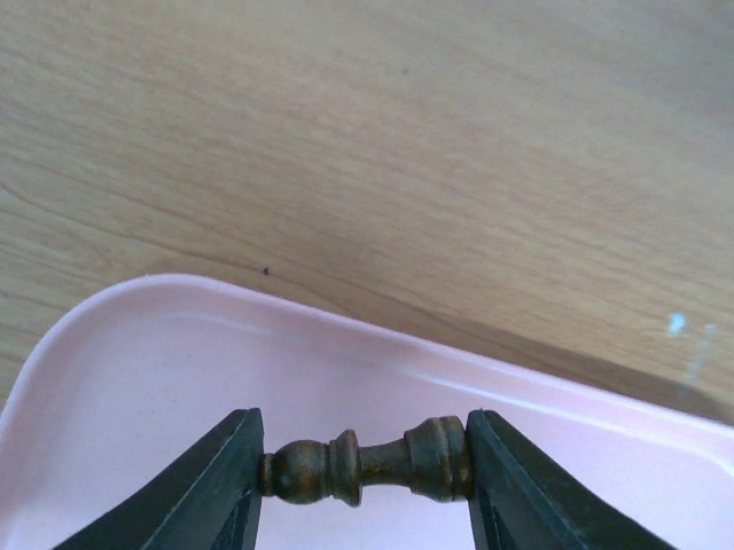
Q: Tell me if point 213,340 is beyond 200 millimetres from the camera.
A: Nope.
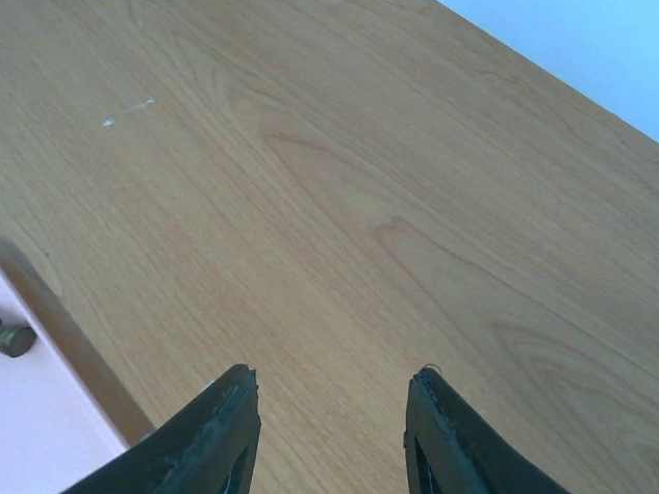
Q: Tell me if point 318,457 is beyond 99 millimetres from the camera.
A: Yep.
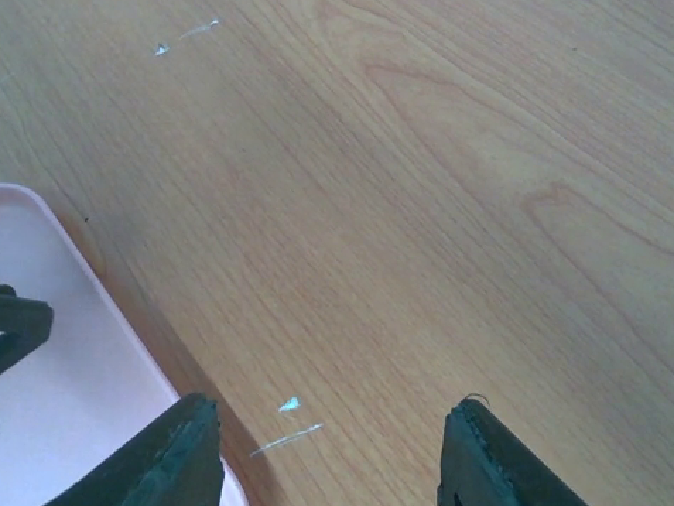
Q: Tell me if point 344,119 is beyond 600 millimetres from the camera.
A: Nope.
